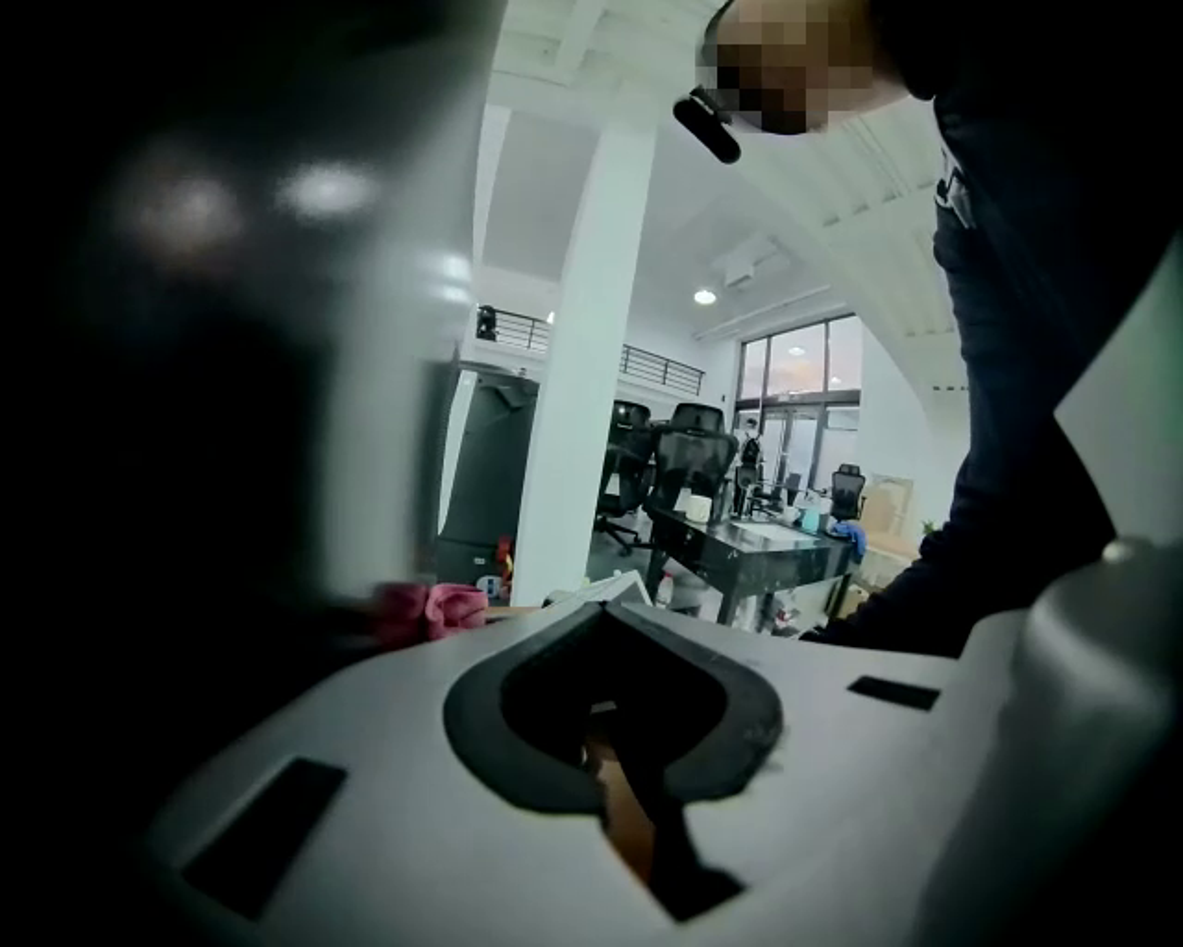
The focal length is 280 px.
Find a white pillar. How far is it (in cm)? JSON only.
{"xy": [568, 442], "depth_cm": 84.4}
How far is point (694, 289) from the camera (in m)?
5.778
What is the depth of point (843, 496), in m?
3.319
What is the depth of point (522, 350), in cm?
617.0
